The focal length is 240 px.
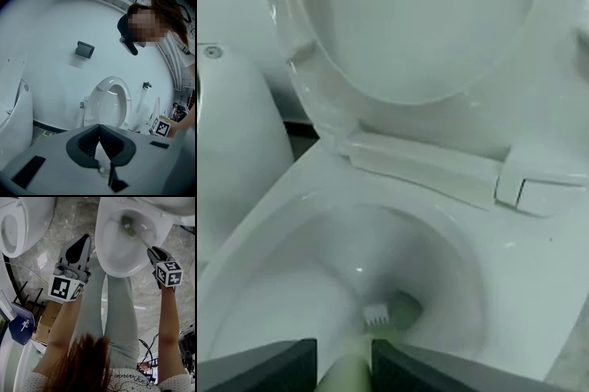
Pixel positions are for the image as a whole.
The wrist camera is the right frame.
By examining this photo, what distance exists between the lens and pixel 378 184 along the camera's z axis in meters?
0.288

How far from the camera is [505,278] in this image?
18.5 centimetres

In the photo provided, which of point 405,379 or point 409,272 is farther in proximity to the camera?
point 409,272

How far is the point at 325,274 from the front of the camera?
32.8 cm

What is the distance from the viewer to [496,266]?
0.193m

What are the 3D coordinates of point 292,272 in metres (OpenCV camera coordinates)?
(-0.136, 0.105, 0.299)

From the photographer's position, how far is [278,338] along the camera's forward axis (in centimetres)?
27.9

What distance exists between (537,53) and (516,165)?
85mm

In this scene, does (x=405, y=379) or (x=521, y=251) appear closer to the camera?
(x=405, y=379)

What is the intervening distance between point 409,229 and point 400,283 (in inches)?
4.90

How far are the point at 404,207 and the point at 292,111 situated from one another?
928 millimetres

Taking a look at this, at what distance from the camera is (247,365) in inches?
2.38

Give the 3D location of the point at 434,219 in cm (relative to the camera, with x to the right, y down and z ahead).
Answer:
(4.4, 2.5, 25.5)

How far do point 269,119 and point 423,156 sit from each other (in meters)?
0.642

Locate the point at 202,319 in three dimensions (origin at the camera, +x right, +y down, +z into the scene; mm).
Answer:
(-226, 148, 212)

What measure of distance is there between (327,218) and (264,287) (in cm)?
12.7

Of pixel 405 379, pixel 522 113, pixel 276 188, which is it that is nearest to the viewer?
pixel 405 379

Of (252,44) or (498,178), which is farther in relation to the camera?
(252,44)

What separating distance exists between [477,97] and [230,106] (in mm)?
651

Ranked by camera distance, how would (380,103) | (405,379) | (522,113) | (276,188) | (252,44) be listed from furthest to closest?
1. (252,44)
2. (276,188)
3. (380,103)
4. (522,113)
5. (405,379)

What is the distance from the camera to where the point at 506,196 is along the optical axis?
206 mm

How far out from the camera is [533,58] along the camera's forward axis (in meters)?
0.142

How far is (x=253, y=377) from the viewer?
0.181 feet
